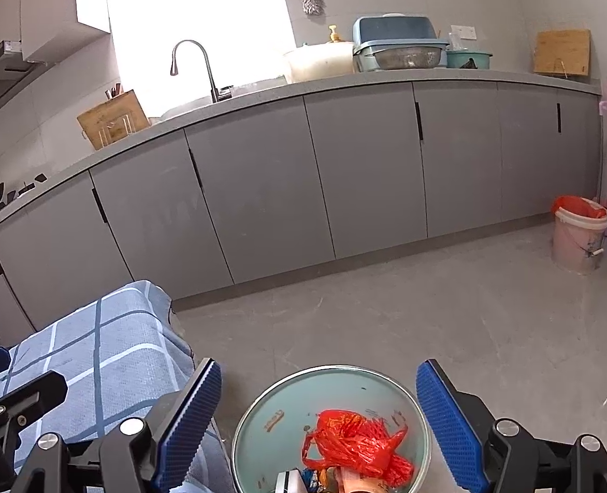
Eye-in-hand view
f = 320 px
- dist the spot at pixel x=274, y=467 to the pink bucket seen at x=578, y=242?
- 126.1 cm.
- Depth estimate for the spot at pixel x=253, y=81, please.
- 146.5 cm.
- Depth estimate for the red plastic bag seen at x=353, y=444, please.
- 32.4 cm.
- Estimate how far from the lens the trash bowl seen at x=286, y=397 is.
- 37.6 cm.
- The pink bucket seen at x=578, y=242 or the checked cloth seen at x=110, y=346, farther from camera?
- The pink bucket.
